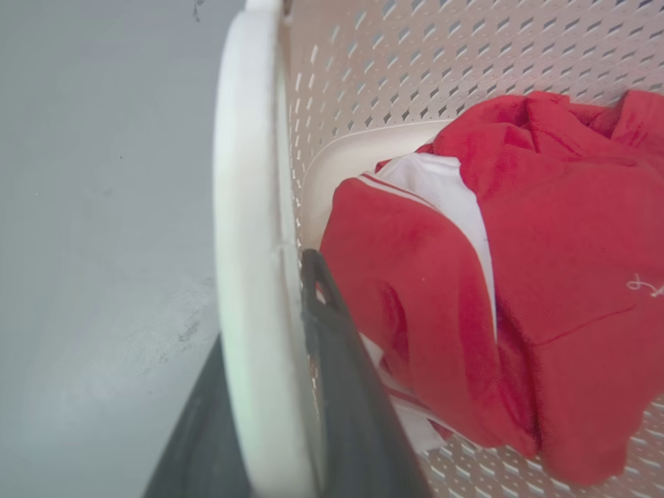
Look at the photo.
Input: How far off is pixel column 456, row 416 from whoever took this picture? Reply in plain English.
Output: From the viewpoint of this photo, pixel column 456, row 416 is 17.7 cm away.
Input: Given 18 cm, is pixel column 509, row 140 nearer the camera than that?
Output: no
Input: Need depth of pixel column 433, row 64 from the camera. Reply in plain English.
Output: The distance from the camera to pixel column 433, row 64 is 21.9 cm.
